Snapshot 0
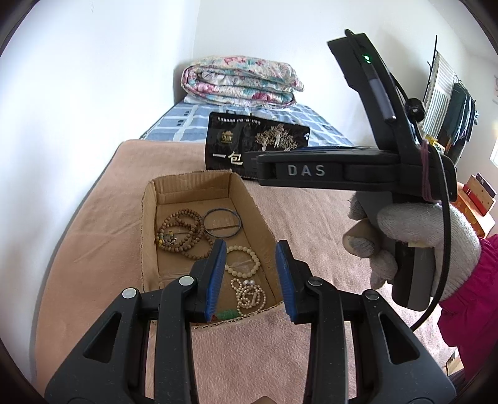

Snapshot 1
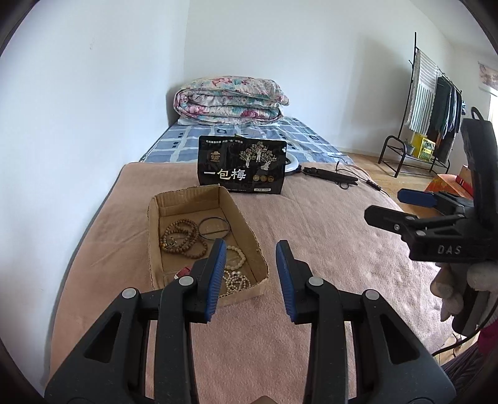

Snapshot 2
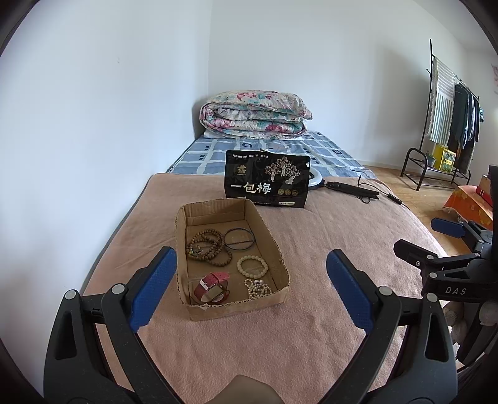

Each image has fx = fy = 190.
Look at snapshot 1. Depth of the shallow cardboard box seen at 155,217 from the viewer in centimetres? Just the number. 38
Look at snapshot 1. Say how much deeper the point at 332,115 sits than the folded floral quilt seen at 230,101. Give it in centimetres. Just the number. 60
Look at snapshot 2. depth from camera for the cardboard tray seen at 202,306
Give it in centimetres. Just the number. 22
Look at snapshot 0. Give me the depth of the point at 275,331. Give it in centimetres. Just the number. 21
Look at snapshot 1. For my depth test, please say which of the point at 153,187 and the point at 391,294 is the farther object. point at 153,187
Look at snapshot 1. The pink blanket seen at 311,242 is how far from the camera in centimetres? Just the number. 40
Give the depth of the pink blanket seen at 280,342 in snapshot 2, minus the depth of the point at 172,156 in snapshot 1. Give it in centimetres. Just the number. -49
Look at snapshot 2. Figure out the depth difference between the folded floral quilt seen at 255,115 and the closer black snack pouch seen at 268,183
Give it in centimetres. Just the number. 64
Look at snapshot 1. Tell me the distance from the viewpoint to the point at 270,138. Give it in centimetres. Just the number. 101
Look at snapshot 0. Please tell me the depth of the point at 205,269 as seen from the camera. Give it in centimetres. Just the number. 9
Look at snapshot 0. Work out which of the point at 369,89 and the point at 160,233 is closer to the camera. point at 369,89
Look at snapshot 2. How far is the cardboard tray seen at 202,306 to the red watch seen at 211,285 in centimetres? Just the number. 4
